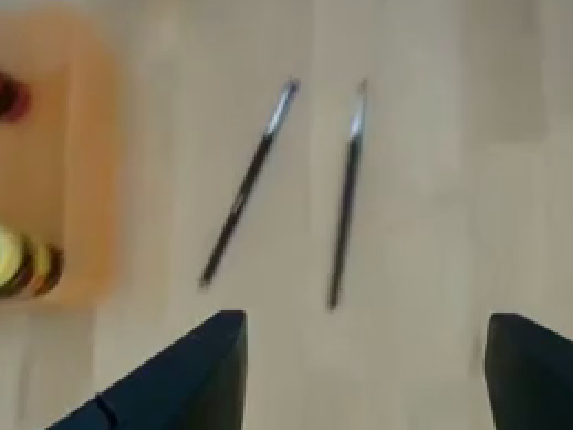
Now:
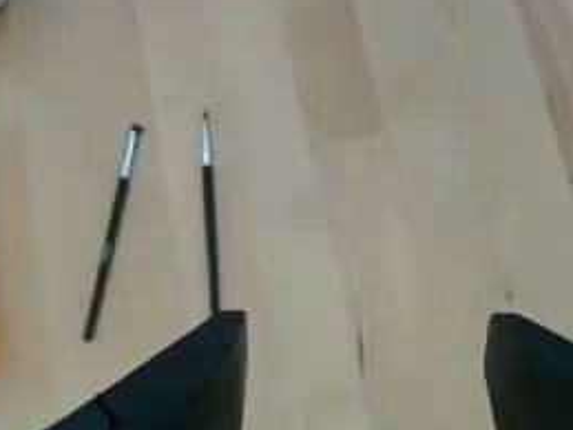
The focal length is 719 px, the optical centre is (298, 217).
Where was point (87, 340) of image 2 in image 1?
[204, 283]
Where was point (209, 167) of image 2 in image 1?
[356, 140]
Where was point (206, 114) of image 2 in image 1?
[364, 85]
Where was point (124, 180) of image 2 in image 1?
[269, 136]
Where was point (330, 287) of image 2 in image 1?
[457, 285]
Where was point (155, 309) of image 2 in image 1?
[276, 268]
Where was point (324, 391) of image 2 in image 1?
[429, 387]
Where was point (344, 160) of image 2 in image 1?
[496, 160]
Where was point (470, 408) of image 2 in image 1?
out of view
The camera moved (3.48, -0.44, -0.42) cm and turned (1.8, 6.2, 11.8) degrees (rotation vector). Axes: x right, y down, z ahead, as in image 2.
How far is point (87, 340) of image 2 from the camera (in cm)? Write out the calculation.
Match in image 1: (204, 283)
Lens distortion: small
Without the rotation = (204, 283) rotated by (-1.8, -6.2, -11.8) degrees = (142, 334)
Disparity in x = 142 - 87 = 55 px
Pixels from centre = 142 - 298 = -156 px
Depth = (focal length * move right - pixels from centre * move ahead) / disparity = (719 * 3.48 - (-156) * (-0.42)) / 55 = (2502.12 - 65.52) / 55 = 2436.6 / 55 = 44.3 cm
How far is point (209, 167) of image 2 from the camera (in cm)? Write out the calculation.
Match in image 1: (356, 140)
Lens distortion: small
Without the rotation = (356, 140) rotated by (-1.8, -6.2, -11.8) degrees = (264, 161)
Disparity in x = 264 - 209 = 55 px
Pixels from centre = 264 - 298 = -34 px
Depth = (focal length * move right - pixels from centre * move ahead) / disparity = (719 * 3.48 - (-34) * (-0.42)) / 55 = (2502.12 - 14.28) / 55 = 2487.84 / 55 = 45.2 cm
